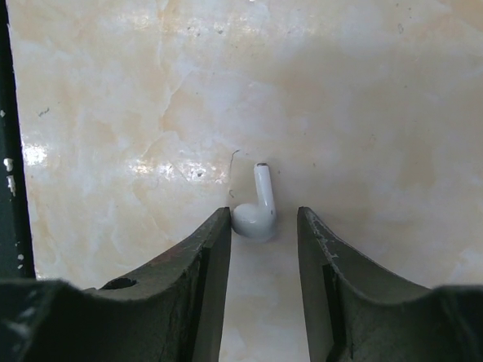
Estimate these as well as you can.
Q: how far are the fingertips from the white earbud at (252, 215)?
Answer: The white earbud at (252, 215) is 0.7 cm away.
